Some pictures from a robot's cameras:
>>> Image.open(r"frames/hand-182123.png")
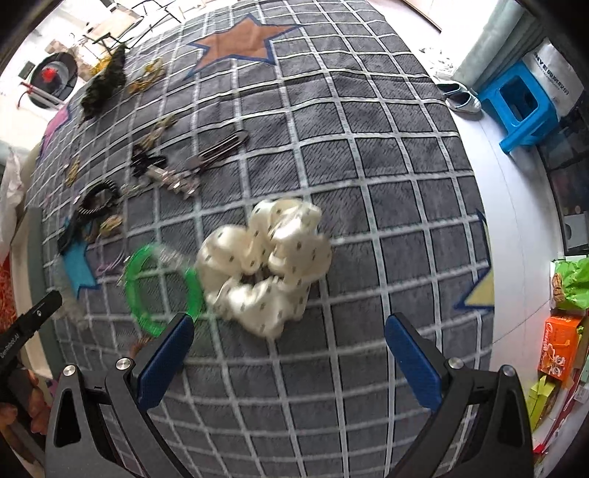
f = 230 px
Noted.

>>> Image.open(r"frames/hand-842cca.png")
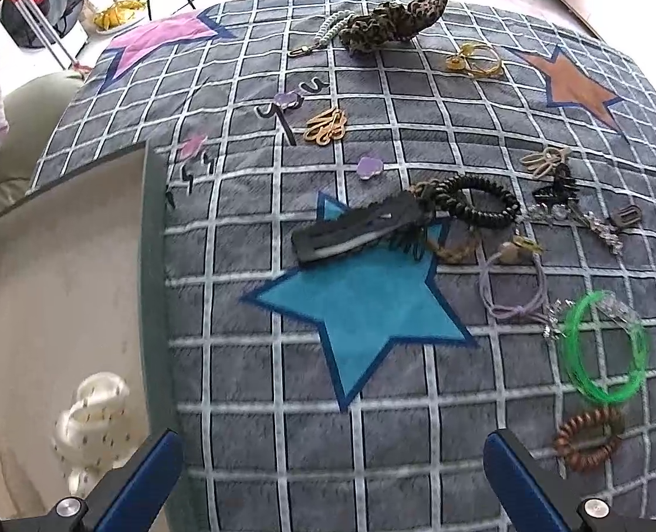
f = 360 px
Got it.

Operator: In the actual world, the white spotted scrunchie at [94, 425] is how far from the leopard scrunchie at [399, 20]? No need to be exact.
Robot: approx. 0.37 meters
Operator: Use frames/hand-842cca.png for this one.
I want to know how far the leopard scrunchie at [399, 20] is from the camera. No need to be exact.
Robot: approx. 0.27 meters
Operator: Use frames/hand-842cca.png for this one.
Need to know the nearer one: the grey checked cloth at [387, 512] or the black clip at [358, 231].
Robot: the grey checked cloth
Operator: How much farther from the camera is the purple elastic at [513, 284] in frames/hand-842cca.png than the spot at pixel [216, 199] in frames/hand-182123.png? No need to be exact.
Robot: 0.04 meters
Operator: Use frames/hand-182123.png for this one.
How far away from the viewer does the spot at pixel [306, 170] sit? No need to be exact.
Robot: approx. 0.16 meters
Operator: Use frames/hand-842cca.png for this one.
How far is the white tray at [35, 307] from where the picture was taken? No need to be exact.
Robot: approx. 0.22 meters
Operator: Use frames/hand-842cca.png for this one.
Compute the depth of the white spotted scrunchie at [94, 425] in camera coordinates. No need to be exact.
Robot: approx. 0.14 meters
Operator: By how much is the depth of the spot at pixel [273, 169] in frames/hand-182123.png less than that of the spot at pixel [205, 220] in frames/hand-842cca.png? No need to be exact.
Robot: 0.07 meters
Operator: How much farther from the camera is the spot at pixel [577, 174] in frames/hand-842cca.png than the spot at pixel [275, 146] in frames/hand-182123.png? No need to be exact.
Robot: 0.08 meters
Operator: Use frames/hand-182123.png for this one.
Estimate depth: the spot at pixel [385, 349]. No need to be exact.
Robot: approx. 0.15 meters
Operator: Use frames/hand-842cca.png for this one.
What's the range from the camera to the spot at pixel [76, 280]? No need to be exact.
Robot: approx. 0.22 meters
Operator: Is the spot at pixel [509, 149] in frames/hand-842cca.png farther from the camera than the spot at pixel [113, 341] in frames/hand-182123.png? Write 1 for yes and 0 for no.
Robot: 1
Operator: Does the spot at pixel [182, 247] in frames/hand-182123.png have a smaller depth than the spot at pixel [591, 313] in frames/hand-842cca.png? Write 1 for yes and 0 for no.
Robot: 1
